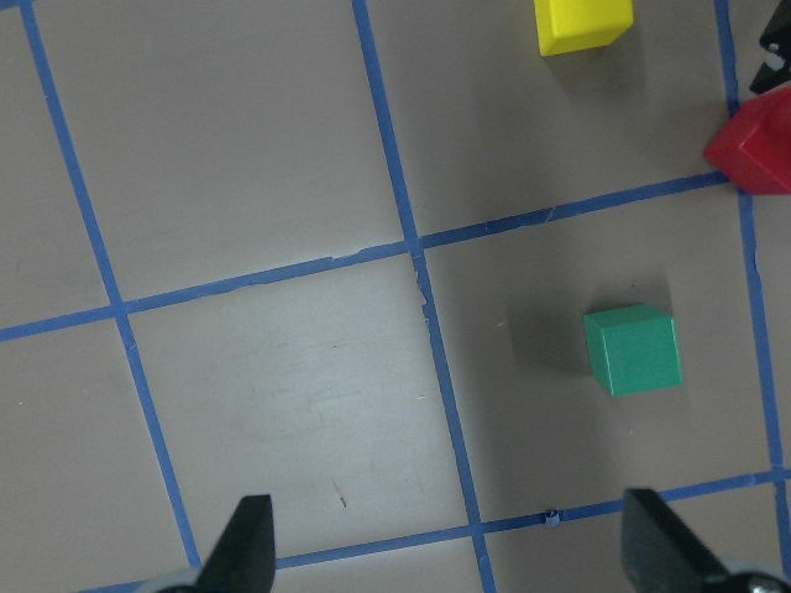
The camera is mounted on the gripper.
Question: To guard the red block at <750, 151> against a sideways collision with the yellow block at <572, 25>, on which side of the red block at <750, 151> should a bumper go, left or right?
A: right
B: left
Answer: B: left

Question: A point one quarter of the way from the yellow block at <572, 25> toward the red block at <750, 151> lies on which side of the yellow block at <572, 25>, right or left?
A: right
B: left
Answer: A: right

